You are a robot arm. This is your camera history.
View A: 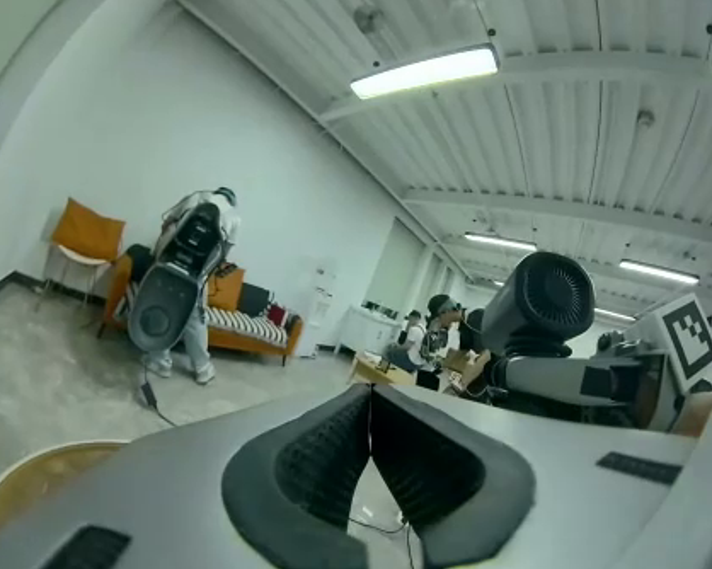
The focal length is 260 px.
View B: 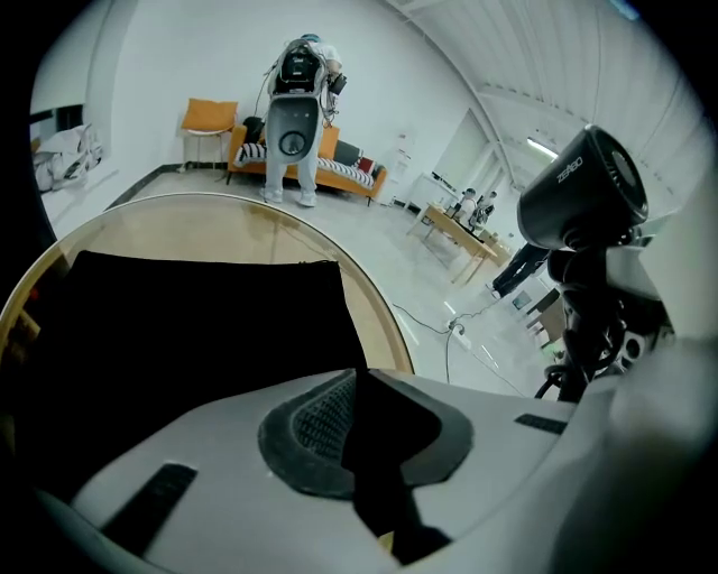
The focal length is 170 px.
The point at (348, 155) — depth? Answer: Approx. 6.5 feet
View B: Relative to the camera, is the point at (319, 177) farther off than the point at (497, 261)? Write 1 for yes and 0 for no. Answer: 0
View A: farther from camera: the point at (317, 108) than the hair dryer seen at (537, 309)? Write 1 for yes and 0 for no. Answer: 1
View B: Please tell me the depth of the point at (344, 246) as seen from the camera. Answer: Approx. 4.0 feet
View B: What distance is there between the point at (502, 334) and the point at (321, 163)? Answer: Approx. 8.2 feet
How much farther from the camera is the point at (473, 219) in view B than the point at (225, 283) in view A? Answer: 1.3 feet
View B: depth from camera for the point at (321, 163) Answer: Approx. 4.9 feet
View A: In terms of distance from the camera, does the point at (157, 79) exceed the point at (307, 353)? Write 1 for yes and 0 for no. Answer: 0
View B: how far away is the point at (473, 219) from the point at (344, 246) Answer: Approx. 9.4 feet
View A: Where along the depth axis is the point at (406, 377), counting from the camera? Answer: Approx. 7.5 feet
